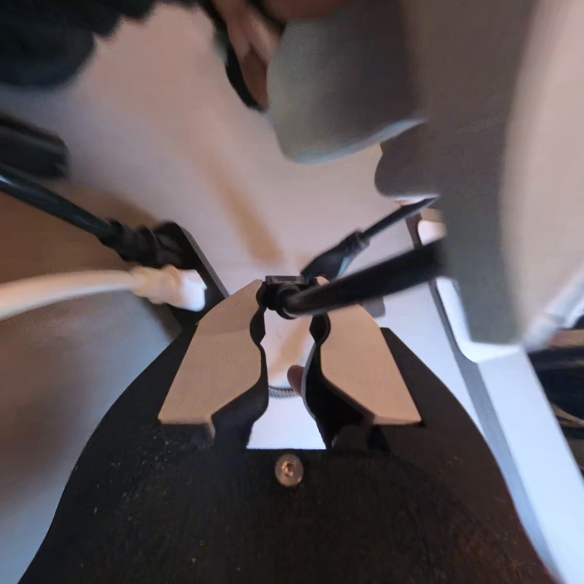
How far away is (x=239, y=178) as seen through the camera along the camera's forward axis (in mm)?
271

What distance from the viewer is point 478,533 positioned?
4.1cm

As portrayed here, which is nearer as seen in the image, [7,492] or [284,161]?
[7,492]

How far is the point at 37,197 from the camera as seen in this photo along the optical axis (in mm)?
87

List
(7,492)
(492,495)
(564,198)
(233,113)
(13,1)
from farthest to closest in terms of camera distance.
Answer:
(233,113) > (13,1) > (7,492) > (492,495) > (564,198)

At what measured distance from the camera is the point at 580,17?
26mm

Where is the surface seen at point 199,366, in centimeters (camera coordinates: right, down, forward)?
(-2.8, 2.3, 7.5)

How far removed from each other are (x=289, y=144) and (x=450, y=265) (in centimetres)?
4.3

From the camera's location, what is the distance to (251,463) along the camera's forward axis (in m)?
0.05

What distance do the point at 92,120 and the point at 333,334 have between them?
28.7cm

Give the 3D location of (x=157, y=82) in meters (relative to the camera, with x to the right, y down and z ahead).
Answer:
(-0.144, -0.224, 0.262)

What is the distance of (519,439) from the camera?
1.090 feet

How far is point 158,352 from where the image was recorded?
0.18m

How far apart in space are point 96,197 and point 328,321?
22.0cm

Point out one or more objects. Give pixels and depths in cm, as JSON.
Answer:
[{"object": "black plug", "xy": [278, 292], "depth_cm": 11.8}, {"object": "white plug", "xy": [177, 286], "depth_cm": 14.5}]

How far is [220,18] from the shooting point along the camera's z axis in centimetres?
11.7

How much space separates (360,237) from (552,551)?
0.44 metres

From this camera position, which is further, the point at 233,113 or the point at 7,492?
the point at 233,113
